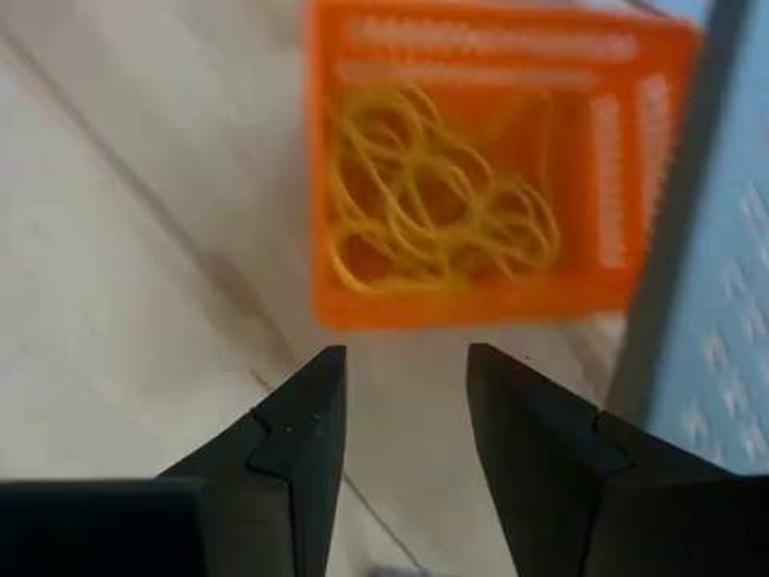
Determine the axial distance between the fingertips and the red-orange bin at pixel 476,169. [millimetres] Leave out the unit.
144
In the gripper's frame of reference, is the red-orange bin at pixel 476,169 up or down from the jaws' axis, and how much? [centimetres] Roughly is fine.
up 2
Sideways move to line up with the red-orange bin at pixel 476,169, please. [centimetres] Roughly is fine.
right 4
